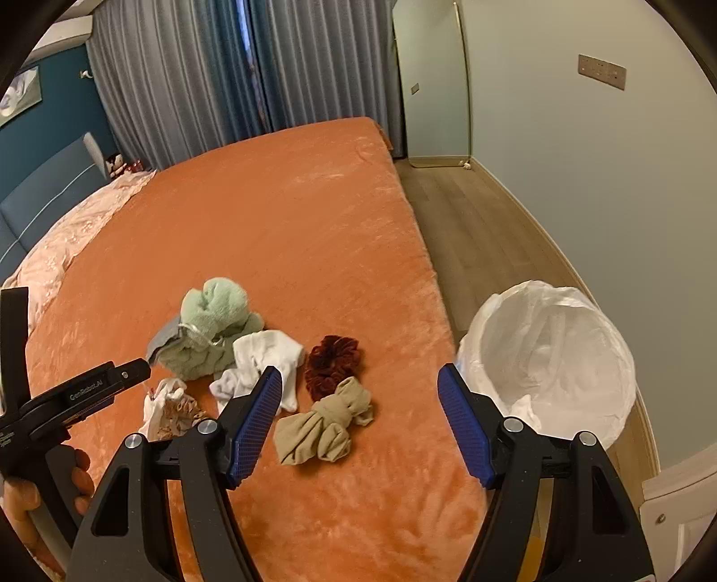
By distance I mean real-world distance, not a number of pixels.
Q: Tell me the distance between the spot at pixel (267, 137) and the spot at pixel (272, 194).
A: They're about 32.4 inches apart.
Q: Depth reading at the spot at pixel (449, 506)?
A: Roughly 8.3 inches.
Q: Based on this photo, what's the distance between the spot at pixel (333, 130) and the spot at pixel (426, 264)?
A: approx 39.5 inches
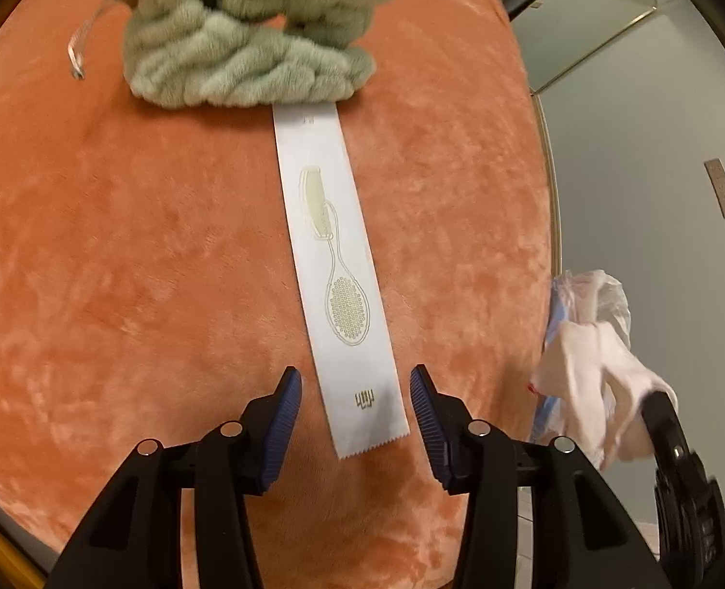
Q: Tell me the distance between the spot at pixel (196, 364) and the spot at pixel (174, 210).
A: They're about 2.9 inches apart.
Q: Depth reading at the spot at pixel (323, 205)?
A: Roughly 6.1 inches.
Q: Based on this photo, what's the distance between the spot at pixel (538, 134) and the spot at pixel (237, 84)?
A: approx 15.2 inches
